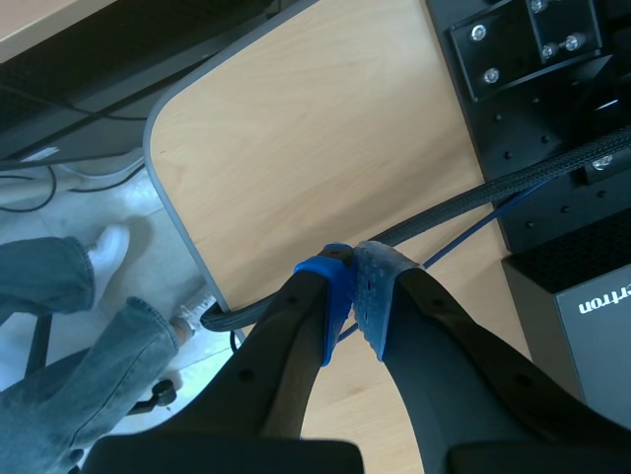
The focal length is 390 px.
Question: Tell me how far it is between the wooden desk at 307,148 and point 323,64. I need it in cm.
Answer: 6.1 centimetres

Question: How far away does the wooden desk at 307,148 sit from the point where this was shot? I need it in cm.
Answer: 30.0 centimetres

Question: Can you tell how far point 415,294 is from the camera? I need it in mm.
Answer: 95 millimetres

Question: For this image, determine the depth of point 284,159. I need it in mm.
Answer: 302 millimetres

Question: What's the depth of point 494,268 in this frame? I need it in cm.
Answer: 32.8 centimetres

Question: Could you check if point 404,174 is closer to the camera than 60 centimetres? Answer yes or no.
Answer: yes

